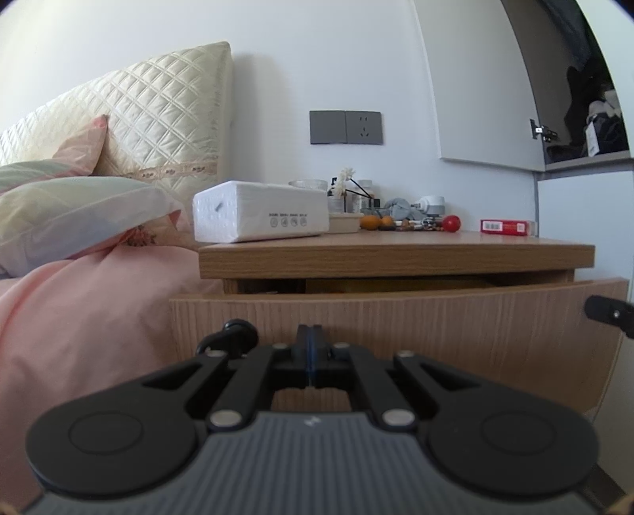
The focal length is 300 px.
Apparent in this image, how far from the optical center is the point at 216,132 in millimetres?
539

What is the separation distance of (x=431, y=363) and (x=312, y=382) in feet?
0.14

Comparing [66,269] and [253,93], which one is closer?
[66,269]

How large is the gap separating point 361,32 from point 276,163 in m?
0.44

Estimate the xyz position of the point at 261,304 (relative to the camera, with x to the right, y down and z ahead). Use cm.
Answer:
(-3.0, 2.3, 16.0)

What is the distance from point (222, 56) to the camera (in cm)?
52.9

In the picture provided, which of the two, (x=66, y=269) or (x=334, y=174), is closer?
(x=66, y=269)

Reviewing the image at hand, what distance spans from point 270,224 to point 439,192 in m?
0.52

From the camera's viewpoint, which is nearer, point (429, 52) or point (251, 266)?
point (251, 266)

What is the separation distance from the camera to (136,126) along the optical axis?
494 millimetres

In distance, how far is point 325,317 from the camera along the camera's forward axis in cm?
16.1

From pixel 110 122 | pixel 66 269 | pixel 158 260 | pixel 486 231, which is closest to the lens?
pixel 66 269

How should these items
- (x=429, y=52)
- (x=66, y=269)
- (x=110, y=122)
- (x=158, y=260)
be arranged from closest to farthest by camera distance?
(x=66, y=269), (x=158, y=260), (x=110, y=122), (x=429, y=52)

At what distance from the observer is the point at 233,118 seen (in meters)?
0.63

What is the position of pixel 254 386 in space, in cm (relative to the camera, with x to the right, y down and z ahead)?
(-1.7, 3.4, 7.4)

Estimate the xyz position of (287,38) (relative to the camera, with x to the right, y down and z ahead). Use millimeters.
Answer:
(-73, -582, 592)

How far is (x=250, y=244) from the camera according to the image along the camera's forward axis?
249mm

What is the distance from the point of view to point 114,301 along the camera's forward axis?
0.22 m

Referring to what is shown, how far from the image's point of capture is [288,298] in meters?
0.17

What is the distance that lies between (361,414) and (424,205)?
1.988 feet

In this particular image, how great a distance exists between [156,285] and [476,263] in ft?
1.06

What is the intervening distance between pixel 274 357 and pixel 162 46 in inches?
36.22

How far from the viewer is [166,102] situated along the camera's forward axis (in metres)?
0.49
